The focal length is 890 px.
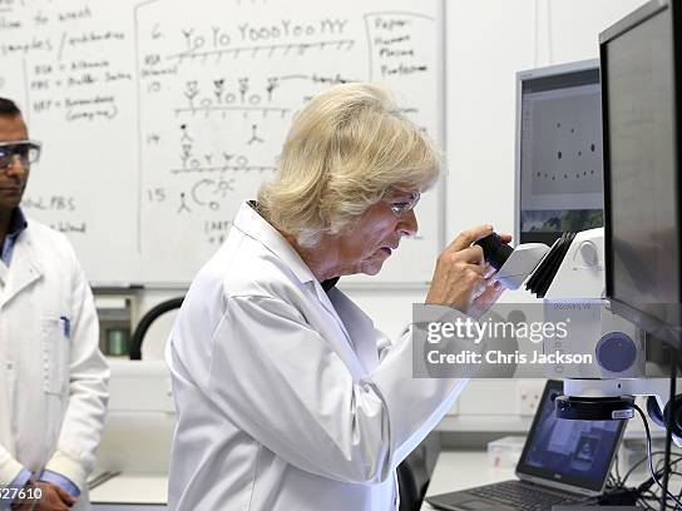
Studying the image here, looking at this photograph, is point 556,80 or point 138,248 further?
point 138,248

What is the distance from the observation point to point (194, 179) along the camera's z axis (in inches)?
110

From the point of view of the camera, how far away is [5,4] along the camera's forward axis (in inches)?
114

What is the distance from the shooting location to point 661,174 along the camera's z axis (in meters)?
0.81

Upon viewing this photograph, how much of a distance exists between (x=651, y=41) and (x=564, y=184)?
15.1 inches

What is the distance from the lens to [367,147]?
1238mm

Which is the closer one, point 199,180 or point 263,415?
point 263,415

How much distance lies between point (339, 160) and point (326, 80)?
4.95 ft

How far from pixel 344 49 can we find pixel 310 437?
179cm

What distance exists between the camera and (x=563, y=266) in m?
1.05

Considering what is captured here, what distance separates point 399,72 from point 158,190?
84 cm

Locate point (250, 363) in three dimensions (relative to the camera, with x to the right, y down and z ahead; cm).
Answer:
(-12, 14, 115)

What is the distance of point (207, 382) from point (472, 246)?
41 cm

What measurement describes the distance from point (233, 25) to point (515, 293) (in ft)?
3.91

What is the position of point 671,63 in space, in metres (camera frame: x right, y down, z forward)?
(0.28, -0.17, 0.77)

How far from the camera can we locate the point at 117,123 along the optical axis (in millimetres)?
2828

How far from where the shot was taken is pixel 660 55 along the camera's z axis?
81 centimetres

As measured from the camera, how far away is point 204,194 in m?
2.78

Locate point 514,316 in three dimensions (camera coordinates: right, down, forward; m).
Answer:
(0.32, 0.11, 1.64)

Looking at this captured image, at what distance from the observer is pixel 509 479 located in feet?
7.04

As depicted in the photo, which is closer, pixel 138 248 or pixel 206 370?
pixel 206 370

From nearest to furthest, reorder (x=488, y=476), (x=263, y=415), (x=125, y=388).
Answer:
1. (x=263, y=415)
2. (x=488, y=476)
3. (x=125, y=388)

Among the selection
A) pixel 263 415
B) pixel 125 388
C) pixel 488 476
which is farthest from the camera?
pixel 125 388
